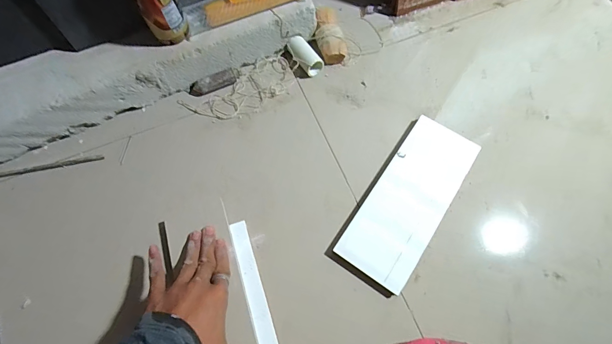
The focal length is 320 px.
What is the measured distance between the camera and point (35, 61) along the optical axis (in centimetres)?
46.4

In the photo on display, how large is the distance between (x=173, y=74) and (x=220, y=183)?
0.19m

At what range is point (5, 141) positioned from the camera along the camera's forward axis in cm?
46.2

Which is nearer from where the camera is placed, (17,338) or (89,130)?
(17,338)

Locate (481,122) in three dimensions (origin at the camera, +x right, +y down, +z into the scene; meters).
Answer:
(0.270, -0.076, 0.496)

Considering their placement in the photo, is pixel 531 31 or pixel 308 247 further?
pixel 531 31

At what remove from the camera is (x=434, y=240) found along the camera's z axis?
1.431 ft

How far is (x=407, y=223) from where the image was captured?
433mm

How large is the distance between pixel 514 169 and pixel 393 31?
303 mm

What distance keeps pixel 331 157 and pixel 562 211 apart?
1.055 ft

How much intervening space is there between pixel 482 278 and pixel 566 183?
18.9 centimetres

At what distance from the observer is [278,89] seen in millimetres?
525

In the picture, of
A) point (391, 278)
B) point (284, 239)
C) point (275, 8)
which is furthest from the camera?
point (275, 8)

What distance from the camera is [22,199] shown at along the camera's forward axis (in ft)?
1.56

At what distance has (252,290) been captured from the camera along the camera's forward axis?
1.355ft

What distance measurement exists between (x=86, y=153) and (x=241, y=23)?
1.029 feet

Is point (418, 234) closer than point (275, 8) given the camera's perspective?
Yes

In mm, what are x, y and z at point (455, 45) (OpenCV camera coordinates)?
(252, -214, 544)

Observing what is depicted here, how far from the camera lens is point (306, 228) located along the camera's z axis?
0.46 meters

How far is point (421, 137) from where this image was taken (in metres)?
0.48

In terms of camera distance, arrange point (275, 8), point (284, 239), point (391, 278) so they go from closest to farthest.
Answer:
point (391, 278) → point (284, 239) → point (275, 8)

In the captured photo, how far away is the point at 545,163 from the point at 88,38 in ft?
2.27

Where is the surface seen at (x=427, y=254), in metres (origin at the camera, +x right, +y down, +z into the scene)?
(0.164, 0.110, 0.432)
